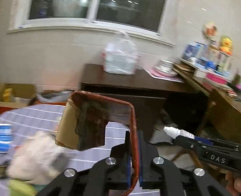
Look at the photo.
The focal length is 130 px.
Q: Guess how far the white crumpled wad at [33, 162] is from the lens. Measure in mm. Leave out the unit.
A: 198
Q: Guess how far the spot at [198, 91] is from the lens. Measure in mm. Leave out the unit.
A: 987
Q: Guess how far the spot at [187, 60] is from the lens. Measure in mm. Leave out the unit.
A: 1115
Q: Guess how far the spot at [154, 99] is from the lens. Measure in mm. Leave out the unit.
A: 859
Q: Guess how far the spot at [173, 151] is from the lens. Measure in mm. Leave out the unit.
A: 1203
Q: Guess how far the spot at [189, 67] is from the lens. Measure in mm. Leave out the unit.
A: 1069
